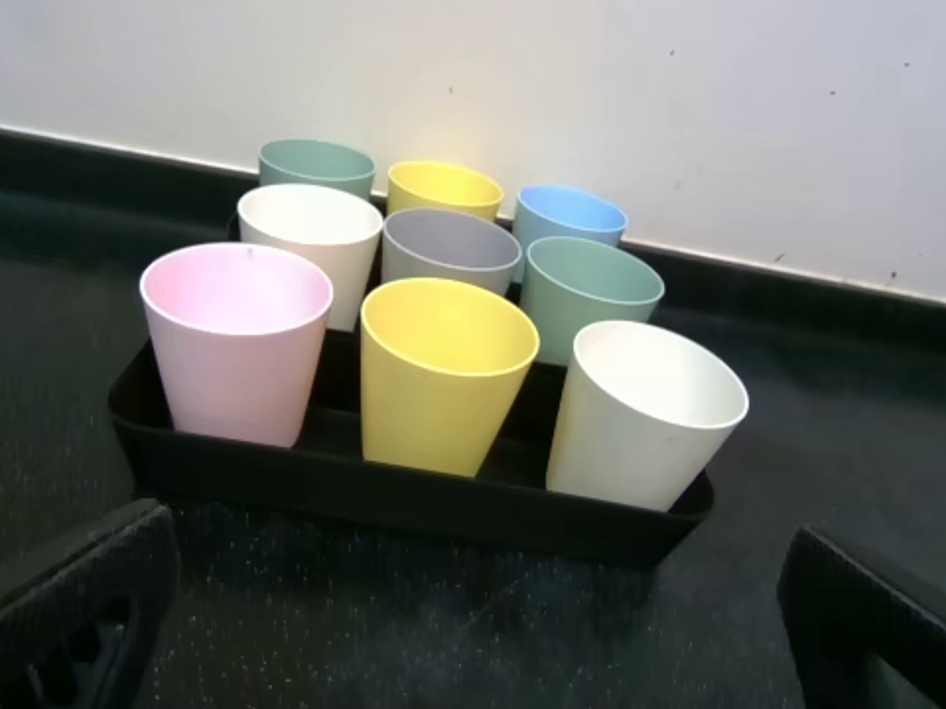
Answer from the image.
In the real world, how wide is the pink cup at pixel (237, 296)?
approximately 2.6 in
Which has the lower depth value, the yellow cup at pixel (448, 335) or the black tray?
the black tray
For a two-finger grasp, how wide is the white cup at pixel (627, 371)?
approximately 2.6 in
